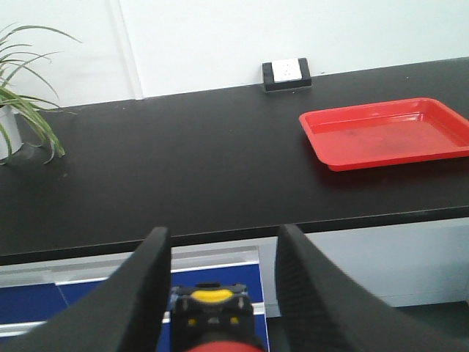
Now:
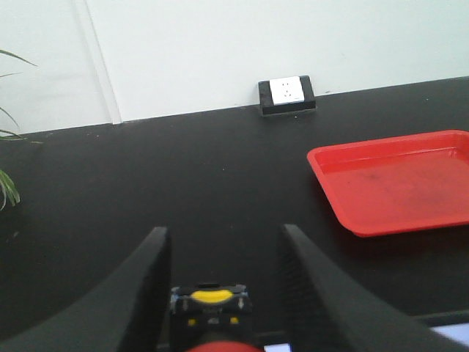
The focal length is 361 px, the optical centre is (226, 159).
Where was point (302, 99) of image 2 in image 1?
[299, 77]
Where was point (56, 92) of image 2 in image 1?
[88, 71]
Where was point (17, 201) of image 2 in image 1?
[63, 154]
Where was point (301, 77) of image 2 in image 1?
[299, 59]
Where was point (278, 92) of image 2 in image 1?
[279, 71]
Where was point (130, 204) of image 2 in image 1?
[155, 155]
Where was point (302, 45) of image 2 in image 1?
[300, 31]
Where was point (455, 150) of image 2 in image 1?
[422, 114]
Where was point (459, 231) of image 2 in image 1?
[412, 166]
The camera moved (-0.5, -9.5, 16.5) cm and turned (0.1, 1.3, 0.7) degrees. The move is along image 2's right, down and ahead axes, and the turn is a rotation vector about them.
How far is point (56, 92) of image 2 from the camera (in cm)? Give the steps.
Match in image 1: (88, 71)
Lens distortion: small
Corrected for the turn = (88, 71) rotated by (-0.1, -1.3, -0.7) degrees = (78, 73)
Parallax in x = 78 - 56 = 22 px
Pixels from centre = 78 - 226 = -148 px
Depth = (focal length × move right - pixels from centre × move ahead) / parallax = (361 × (-0.5) - (-148) × 16.5) / 22 = (-180.5 - (-2442)) / 22 = 2261.5 / 22 = 102.8 cm
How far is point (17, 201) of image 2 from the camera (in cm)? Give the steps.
Match in image 1: (63, 154)
Lens distortion: small
Corrected for the turn = (63, 154) rotated by (-0.1, -1.3, -0.7) degrees = (53, 157)
Parallax in y = 157 - 201 = -44 px
Pixels from centre = 157 - 159 = -2 px
Depth = (focal length × move down - pixels from centre × move ahead) / parallax = (361 × (-9.5) - (-2) × 16.5) / (-44) = (-3429.5 - (-33)) / (-44) = -3396.5 / (-44) = 77.2 cm
